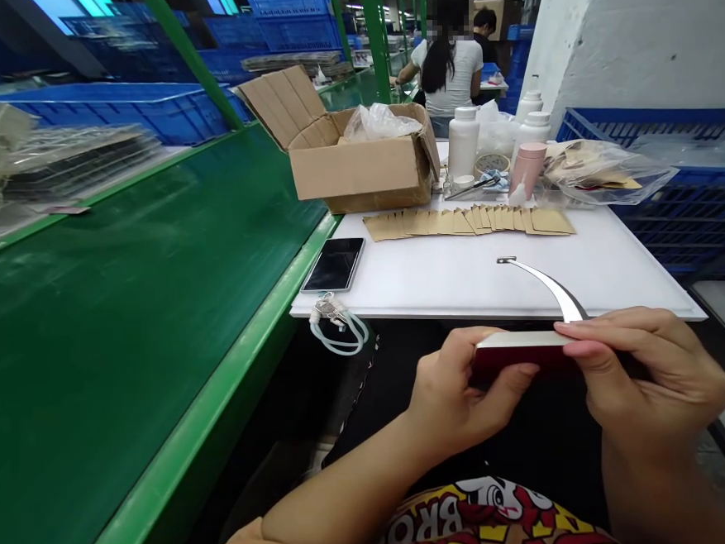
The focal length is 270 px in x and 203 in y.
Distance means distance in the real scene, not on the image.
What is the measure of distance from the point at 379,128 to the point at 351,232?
0.301m

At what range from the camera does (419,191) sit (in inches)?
21.25

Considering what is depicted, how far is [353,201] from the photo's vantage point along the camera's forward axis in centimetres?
58.8

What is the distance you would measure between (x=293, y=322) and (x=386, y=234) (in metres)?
0.263

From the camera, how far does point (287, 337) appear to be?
0.442m

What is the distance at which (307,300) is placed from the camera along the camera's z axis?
0.441 m

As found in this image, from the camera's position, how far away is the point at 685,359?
3.54 inches

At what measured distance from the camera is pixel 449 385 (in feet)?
0.480

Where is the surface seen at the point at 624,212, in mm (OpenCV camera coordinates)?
(661, -208, 537)

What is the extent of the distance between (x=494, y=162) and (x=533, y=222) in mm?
298

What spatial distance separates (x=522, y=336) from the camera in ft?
0.450

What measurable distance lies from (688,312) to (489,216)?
1.281 ft

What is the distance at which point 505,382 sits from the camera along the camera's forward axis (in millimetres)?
147

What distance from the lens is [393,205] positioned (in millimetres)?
572

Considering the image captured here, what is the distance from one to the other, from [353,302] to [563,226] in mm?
437

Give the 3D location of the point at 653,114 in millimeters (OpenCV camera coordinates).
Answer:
(984, -734, 708)

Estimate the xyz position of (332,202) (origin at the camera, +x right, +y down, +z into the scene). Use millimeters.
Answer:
(-57, -198, 619)
